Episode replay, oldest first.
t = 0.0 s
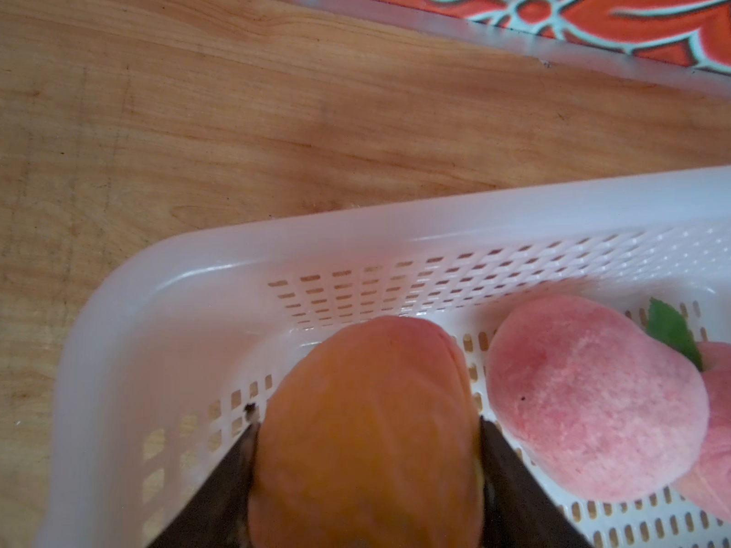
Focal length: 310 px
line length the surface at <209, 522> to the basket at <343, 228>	6.9 cm.
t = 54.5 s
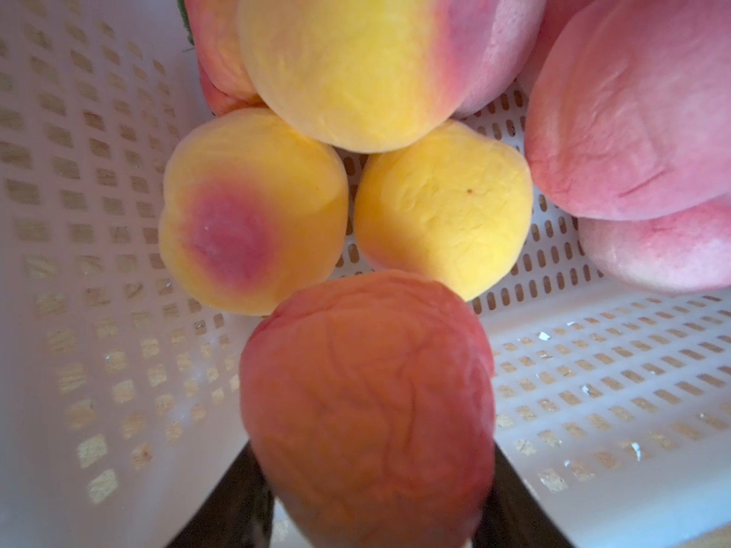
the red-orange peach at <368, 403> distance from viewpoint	6.7 cm.
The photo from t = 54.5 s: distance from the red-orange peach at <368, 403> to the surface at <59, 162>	11.7 cm.
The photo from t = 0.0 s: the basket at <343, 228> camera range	8.6 cm.
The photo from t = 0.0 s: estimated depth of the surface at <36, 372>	17.0 cm.
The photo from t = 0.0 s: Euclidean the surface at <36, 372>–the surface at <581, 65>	40.1 cm.
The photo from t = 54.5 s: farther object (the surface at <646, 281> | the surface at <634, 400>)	The surface at <646, 281>.
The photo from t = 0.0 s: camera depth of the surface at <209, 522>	6.3 cm.
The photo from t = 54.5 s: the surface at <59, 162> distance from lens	9.4 cm.
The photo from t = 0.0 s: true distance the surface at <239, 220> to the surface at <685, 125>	31.9 cm.
